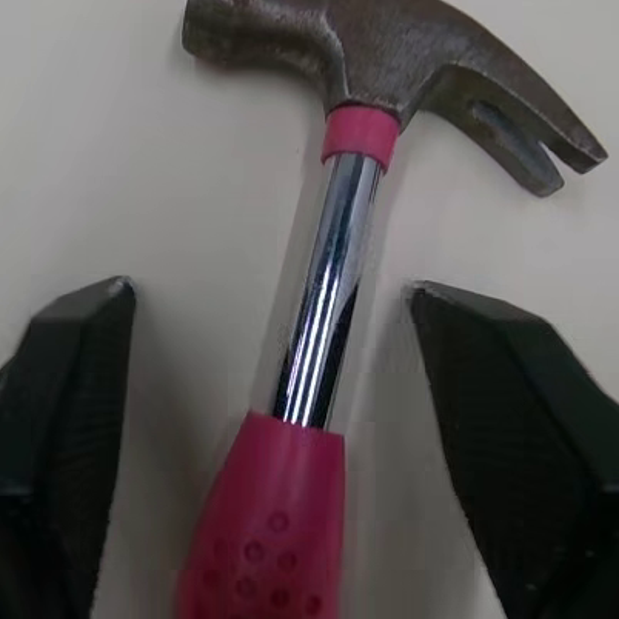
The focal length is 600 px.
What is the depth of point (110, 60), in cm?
11.0
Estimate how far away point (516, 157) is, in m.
0.103
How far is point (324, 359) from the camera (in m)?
0.091
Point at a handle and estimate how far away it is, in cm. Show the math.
Location: (264, 558)
Endpoints: (202, 514), (342, 523)
Size in the image = sqrt((342 - 202)^2 + (523 - 514)^2) = 140 px
Real size ≈ 2.0 cm
Distance = focal length * real size / size in the image = 600 * 2.0 / 140 = 8.6 cm
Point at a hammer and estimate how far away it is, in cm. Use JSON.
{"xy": [387, 53], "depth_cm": 9.8}
